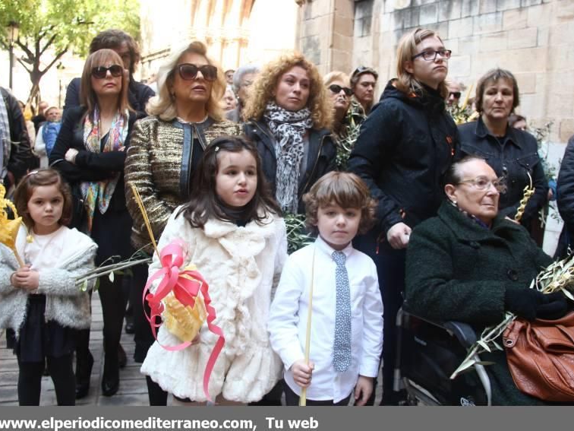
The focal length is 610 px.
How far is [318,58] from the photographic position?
34.1 feet

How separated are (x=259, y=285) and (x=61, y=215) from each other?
137 cm

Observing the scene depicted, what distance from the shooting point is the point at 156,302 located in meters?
2.30

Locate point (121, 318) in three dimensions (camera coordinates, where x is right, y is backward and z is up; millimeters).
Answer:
(-1098, -4024, -683)

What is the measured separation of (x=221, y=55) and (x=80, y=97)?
77.6 ft

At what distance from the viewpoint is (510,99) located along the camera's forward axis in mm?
4217

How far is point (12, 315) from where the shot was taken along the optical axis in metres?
3.22

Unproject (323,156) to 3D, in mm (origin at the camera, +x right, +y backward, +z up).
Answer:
(217, -3570, 349)

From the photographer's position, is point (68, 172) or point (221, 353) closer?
point (221, 353)

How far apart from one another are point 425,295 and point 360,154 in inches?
38.5

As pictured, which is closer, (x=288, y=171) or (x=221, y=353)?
(x=221, y=353)

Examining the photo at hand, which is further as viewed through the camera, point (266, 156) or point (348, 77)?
point (348, 77)

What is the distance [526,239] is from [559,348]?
75 cm

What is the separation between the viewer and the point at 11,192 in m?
5.01

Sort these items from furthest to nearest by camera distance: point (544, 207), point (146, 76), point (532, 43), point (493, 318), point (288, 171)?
point (146, 76) → point (532, 43) → point (544, 207) → point (288, 171) → point (493, 318)

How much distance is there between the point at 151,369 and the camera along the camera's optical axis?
9.15ft

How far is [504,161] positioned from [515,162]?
0.08m

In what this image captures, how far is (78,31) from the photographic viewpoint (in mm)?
27483

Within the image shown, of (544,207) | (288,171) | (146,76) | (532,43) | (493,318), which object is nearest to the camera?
(493,318)

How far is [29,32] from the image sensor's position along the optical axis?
25.5 meters

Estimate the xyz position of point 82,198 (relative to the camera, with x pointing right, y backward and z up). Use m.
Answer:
(-1.32, -3.91, 0.11)

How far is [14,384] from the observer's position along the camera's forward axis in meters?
4.19

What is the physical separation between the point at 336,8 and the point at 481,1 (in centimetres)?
263
